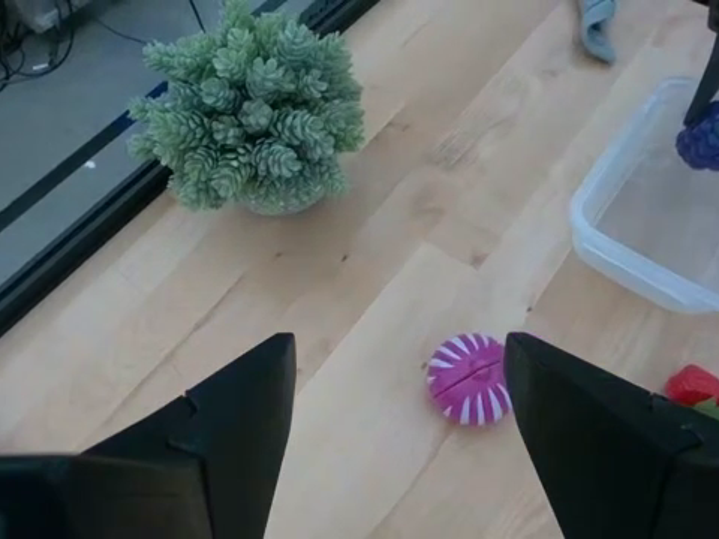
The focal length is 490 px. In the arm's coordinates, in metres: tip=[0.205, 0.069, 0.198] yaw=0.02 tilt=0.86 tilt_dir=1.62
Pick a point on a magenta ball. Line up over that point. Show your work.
Magenta ball: at (468, 379)
Going straight down, the gripper lands at: (393, 474)
Gap right in the image: about 0.045 m
Gap up in the image: about 0.046 m
Image right, in the arm's axes = (cos(yaw), sin(yaw)) = (cos(0.02), sin(0.02)) = (1.000, 0.020)
Image up, in the arm's axes = (-sin(yaw), cos(yaw)) = (-0.020, 1.000)
Move = gap right * image right + gap up * image up = 0.045 * (1.000, 0.020) + 0.046 * (-0.020, 1.000) = (0.044, 0.047) m
New position = tip + move = (0.205, 0.069) + (0.044, 0.047) = (0.249, 0.116) m
Length of the move = sqrt(0.044^2 + 0.047^2) = 0.064 m
Lined up to begin with (within 0.02 m)? 0.064 >= 0.02, so no
